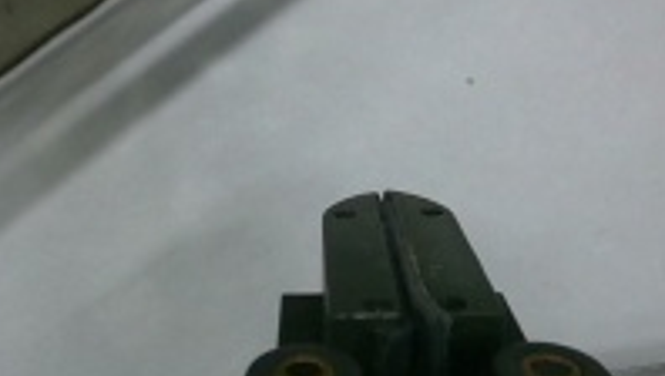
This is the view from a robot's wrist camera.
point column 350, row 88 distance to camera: 135 mm
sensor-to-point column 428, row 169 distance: 131 mm
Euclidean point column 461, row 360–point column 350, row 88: 74 mm
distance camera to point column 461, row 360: 71 mm
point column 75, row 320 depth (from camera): 120 mm
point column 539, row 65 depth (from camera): 139 mm
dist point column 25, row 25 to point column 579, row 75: 100 mm
